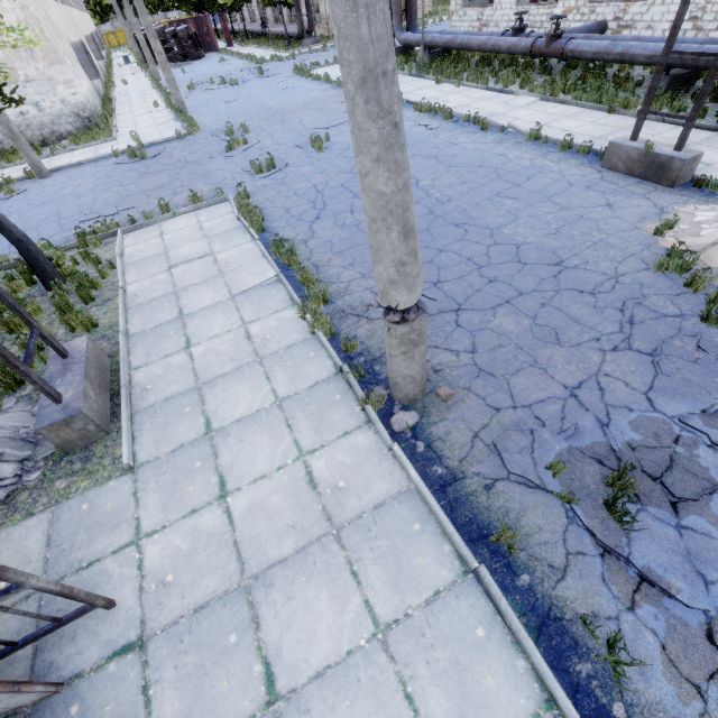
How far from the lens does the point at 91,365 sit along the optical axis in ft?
18.0

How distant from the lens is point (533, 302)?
589 centimetres

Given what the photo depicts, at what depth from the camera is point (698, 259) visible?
18.4 feet

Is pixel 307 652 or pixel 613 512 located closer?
pixel 307 652

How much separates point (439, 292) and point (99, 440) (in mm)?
5764

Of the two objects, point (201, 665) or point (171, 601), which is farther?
point (171, 601)

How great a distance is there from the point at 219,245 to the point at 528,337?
284 inches

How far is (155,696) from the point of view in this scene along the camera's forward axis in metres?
3.10

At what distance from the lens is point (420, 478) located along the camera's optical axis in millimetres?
3971

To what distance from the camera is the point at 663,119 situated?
33.9 ft

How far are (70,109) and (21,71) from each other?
1.97 metres

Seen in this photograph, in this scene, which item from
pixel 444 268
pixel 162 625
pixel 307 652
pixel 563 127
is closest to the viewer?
pixel 307 652

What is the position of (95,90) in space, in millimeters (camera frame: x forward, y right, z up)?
(24469, -17931, 18313)

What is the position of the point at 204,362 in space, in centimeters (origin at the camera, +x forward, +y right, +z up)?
(590, -254, -6)

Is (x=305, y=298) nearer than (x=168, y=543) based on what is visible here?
No

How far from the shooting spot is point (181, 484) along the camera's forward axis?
4.45 metres

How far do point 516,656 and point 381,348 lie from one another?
385 cm

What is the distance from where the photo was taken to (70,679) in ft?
10.7

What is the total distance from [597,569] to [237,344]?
5.55 m

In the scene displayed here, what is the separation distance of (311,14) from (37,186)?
1247 inches

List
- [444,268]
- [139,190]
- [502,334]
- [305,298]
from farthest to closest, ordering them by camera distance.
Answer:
[139,190], [444,268], [305,298], [502,334]

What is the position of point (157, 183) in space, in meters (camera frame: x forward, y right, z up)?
(12.40, -6.95, 6.06)

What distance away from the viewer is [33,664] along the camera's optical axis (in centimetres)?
337
